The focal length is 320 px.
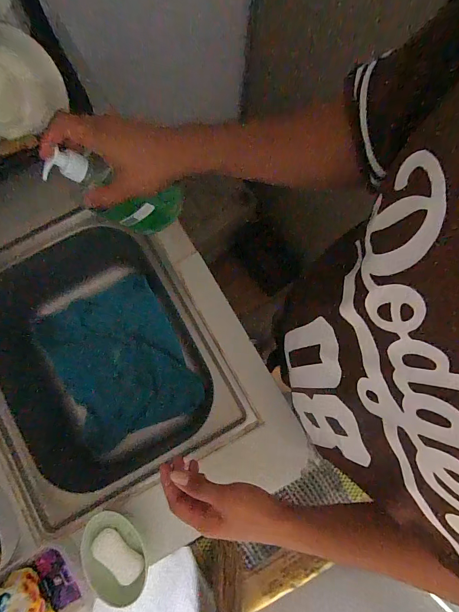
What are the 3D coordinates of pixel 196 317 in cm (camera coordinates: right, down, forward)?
(-5.9, 2.7, 56.6)

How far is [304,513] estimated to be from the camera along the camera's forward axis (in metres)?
0.335

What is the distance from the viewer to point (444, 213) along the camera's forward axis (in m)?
0.185

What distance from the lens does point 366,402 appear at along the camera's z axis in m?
0.258

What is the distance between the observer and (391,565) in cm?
29.9

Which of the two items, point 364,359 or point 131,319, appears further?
point 131,319

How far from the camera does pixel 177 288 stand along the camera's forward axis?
56.8cm

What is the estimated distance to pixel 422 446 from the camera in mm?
199

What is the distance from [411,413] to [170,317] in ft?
1.980

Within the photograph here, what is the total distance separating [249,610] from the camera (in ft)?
3.531

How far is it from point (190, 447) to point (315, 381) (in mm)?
270

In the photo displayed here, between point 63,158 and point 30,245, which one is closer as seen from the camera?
point 63,158

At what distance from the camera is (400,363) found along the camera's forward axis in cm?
21.7

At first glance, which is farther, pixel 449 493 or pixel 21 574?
pixel 21 574

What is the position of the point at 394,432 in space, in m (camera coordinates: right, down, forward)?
(0.117, 0.092, 0.225)

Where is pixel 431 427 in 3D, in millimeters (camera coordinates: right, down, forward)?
(122, 76, 194)

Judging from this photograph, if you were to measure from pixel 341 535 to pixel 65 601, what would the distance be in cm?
42.4

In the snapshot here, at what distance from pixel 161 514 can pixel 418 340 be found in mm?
460

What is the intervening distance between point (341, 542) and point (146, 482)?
1.002 ft

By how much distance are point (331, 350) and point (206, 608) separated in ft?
3.737

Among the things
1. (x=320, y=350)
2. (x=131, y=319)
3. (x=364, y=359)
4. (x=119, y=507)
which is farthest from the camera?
(x=131, y=319)

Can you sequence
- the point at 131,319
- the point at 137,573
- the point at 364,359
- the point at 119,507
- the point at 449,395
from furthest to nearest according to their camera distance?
1. the point at 131,319
2. the point at 119,507
3. the point at 137,573
4. the point at 364,359
5. the point at 449,395

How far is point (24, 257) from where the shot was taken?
0.590 metres
